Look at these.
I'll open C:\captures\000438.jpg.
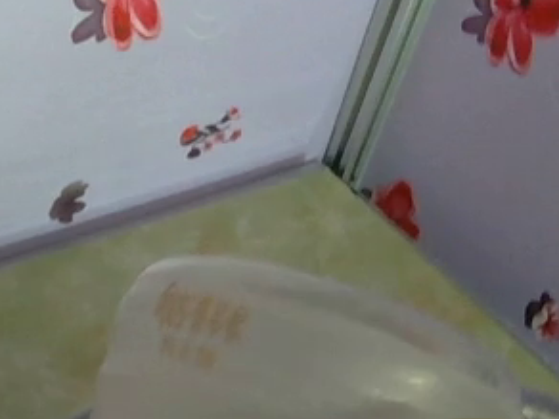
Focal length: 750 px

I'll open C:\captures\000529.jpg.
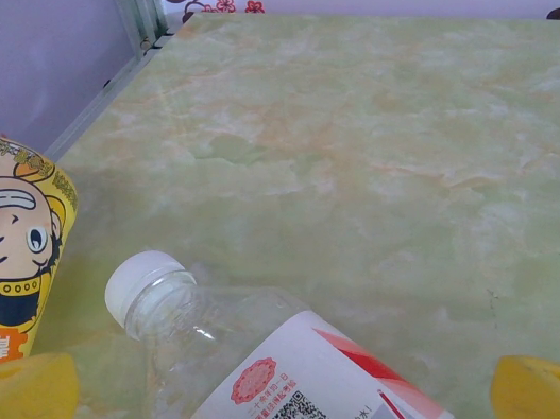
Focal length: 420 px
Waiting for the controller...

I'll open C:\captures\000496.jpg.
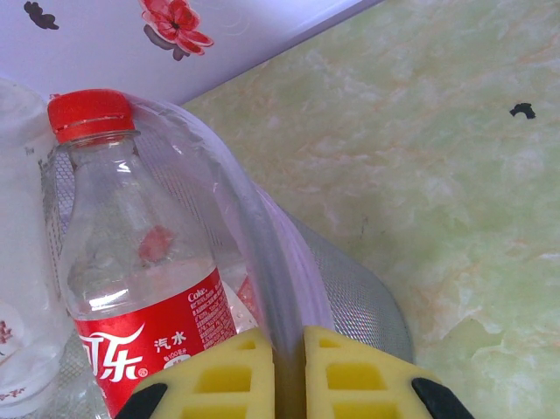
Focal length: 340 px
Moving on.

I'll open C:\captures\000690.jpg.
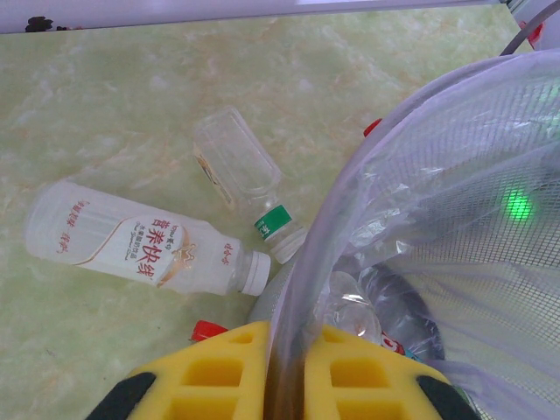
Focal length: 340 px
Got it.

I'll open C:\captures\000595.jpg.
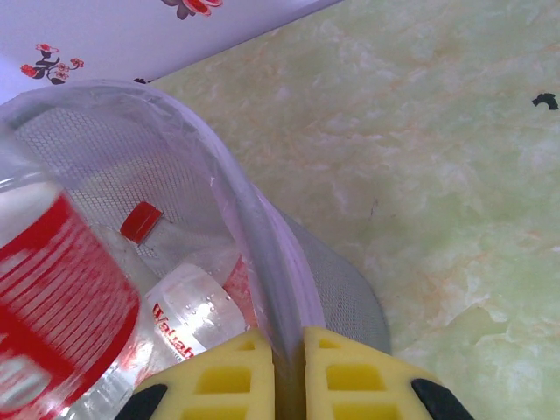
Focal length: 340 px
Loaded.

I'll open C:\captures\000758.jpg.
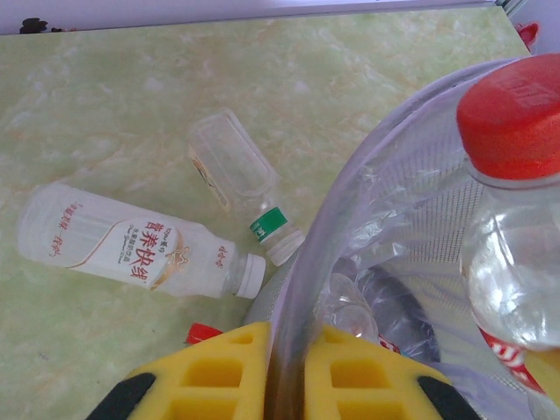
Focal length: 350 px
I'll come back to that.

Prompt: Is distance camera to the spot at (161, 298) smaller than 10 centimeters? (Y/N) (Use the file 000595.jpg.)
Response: N

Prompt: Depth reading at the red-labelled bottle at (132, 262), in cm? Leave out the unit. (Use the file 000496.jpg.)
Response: 13.7

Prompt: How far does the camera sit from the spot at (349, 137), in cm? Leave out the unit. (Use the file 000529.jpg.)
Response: 27.1

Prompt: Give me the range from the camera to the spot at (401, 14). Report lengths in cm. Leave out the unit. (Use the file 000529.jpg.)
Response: 40.4

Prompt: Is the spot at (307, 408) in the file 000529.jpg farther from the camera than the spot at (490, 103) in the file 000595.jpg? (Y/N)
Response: N

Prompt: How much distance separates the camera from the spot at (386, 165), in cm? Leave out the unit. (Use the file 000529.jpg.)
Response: 25.1

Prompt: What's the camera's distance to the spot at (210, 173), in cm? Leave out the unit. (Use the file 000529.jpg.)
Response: 25.9

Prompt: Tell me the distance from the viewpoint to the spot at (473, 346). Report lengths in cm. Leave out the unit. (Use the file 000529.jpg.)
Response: 17.0

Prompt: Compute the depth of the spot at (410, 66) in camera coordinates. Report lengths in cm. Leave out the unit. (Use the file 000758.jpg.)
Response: 52.1

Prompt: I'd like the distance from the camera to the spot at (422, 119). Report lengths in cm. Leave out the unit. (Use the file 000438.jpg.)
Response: 73.3

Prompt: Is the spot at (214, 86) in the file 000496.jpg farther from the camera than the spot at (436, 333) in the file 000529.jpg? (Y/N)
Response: Y

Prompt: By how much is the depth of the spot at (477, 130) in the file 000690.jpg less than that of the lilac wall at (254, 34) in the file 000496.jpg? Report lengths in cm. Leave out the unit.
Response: 36.7

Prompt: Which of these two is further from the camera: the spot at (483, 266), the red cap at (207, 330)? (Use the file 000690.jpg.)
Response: red cap at (207, 330)

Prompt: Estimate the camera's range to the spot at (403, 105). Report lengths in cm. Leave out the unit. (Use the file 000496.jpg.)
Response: 39.1

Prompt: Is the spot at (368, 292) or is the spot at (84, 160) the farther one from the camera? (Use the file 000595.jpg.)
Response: spot at (368, 292)

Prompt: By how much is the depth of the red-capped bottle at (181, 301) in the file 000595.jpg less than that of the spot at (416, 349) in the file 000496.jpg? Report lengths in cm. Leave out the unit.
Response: 13.1

